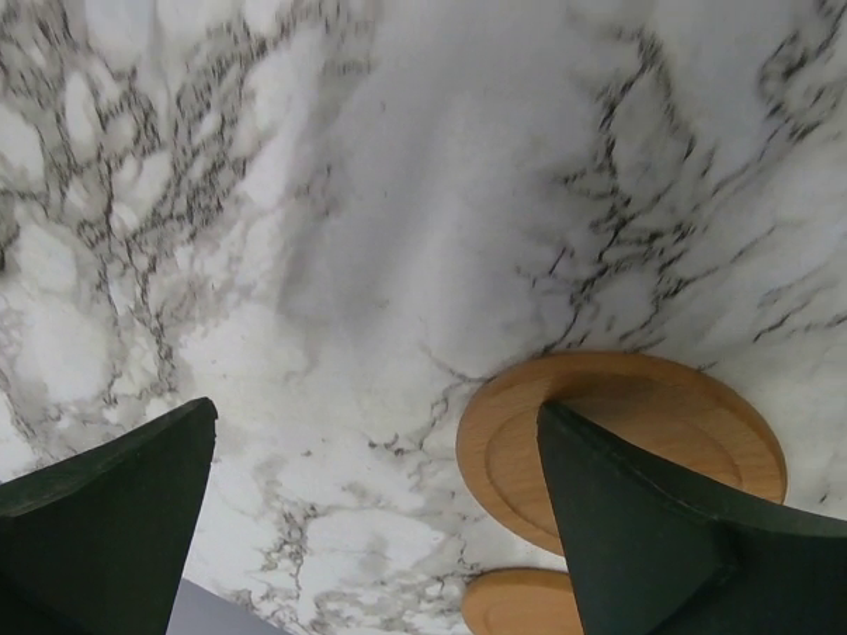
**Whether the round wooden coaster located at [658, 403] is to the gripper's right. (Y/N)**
Y

